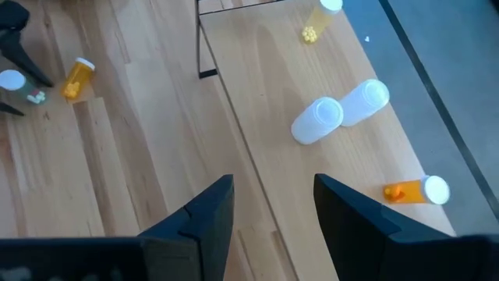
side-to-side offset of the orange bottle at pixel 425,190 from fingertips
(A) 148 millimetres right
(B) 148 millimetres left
A
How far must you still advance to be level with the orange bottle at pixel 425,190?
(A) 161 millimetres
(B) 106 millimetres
B
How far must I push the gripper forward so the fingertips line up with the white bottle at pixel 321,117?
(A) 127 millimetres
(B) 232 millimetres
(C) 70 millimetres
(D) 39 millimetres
A
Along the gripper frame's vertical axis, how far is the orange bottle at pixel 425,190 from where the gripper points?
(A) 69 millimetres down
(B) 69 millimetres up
A
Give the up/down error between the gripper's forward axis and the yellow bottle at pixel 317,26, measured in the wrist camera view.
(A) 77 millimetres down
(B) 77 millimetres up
B
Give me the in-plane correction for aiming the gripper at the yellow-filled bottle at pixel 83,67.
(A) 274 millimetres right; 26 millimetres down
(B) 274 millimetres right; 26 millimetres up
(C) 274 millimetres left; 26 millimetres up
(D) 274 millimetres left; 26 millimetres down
C
